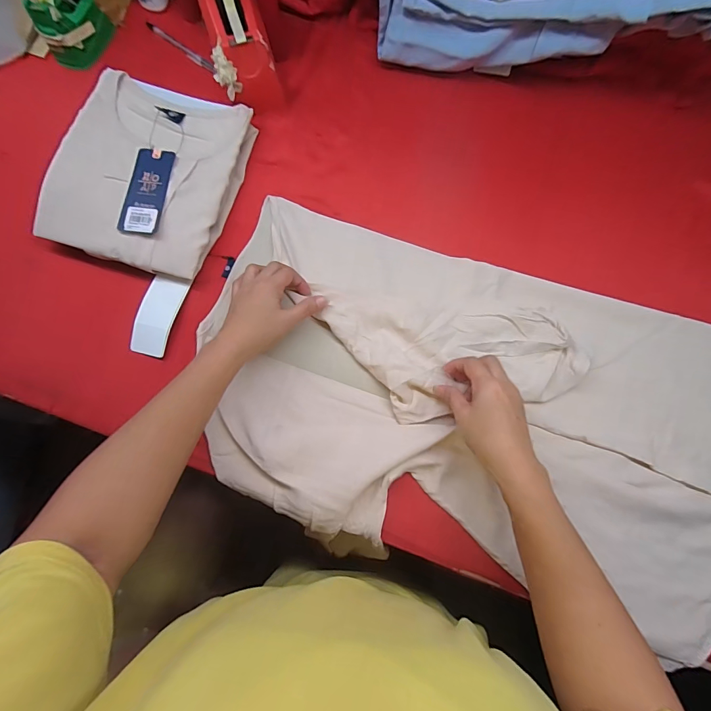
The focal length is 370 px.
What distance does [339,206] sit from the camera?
1.672ft

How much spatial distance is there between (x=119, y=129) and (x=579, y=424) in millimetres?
680

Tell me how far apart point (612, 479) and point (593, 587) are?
167 millimetres

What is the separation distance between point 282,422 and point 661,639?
18.29 inches

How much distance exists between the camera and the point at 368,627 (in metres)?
0.249

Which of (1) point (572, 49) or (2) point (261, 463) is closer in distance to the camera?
(2) point (261, 463)

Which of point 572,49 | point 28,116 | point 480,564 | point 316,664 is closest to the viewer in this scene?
point 316,664

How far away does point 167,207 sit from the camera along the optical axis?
1.503 feet

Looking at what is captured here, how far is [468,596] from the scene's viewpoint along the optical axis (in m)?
0.634

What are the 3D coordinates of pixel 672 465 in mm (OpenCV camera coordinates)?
(360, 125, 421)

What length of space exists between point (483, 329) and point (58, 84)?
0.703 meters

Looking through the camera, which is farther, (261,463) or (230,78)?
(230,78)

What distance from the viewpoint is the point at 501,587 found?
396 mm

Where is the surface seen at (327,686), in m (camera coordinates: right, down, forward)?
(-0.015, 0.177, 0.198)

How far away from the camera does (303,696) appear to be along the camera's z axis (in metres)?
0.191

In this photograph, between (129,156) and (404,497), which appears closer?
(404,497)

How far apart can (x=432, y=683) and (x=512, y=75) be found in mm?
716

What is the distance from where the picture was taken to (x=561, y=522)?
32.1 centimetres

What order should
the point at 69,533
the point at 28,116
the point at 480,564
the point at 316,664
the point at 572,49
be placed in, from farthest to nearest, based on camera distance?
the point at 28,116 → the point at 572,49 → the point at 480,564 → the point at 69,533 → the point at 316,664

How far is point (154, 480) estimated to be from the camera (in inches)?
12.53

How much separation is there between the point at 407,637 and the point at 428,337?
0.942ft

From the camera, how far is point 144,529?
312mm

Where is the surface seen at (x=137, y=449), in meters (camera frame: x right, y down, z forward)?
(-0.184, 0.080, 0.312)
